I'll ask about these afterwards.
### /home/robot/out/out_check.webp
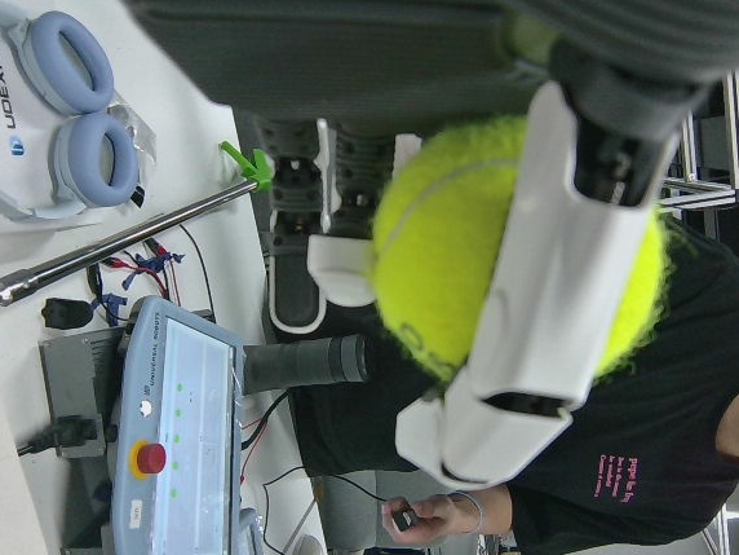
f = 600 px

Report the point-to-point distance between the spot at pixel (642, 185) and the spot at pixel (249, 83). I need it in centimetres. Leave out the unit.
6.3

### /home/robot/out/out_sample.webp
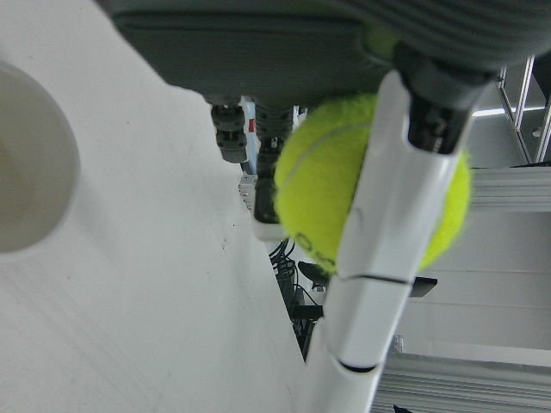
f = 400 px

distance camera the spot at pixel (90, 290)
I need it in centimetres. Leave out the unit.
36.0

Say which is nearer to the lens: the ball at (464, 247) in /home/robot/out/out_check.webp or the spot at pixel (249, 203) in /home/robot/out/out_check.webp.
ball at (464, 247) in /home/robot/out/out_check.webp

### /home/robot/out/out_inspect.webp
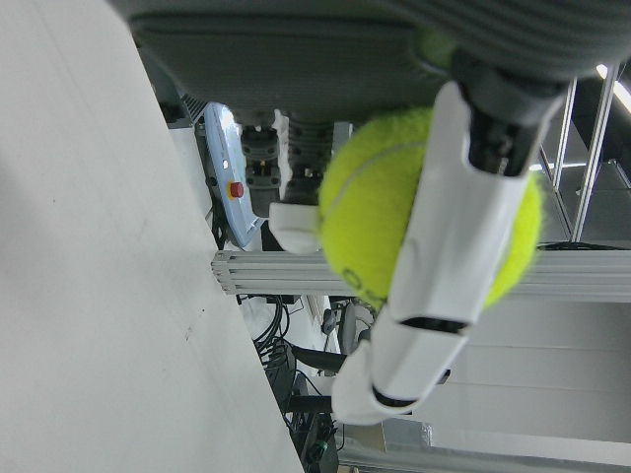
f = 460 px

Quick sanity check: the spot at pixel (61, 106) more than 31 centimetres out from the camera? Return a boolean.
true

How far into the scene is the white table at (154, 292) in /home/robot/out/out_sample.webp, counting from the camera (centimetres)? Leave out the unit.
45.1

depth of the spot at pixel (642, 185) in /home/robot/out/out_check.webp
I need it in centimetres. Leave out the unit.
8.1

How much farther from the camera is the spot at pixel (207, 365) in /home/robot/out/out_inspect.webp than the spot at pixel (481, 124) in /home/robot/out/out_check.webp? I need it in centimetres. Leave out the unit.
54.0

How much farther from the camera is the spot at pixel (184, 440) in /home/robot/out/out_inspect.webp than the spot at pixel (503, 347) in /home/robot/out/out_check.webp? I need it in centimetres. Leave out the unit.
49.9

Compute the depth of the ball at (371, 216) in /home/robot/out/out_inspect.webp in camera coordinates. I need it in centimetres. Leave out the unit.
11.0

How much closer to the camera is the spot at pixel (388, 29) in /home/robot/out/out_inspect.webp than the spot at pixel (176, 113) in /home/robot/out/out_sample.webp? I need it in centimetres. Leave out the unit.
41.6

